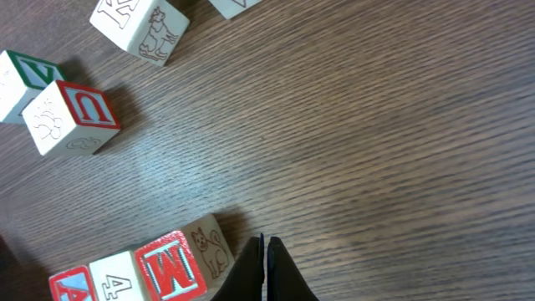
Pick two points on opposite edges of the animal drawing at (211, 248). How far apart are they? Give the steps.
Real size ≈ 2.2 cm
Edges: (202, 230), (223, 271)
Size in pixels = √((223 − 202)² + (271 − 230)²) = 46 px
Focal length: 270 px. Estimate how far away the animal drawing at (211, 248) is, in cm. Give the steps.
Distance = focal length × real size ÷ size in pixels = 270 × 2.2 ÷ 46 = 12.9 cm
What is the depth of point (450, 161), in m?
0.115
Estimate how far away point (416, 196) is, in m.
0.119
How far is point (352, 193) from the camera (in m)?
0.126
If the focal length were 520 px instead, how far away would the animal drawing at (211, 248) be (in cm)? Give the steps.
Distance = focal length × real size ÷ size in pixels = 520 × 2.2 ÷ 46 = 24.9 cm
